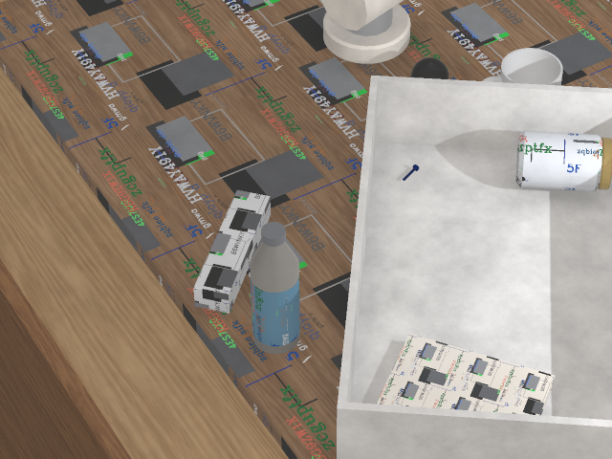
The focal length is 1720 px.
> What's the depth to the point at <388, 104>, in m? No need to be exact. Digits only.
2.4
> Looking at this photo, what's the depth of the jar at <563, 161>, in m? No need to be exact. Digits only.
2.4
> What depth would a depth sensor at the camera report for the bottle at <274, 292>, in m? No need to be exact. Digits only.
2.1
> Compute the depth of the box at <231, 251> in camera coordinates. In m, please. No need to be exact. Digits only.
2.3
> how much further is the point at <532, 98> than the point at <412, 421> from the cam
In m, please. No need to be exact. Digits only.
0.4
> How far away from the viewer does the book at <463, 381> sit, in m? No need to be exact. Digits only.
2.2
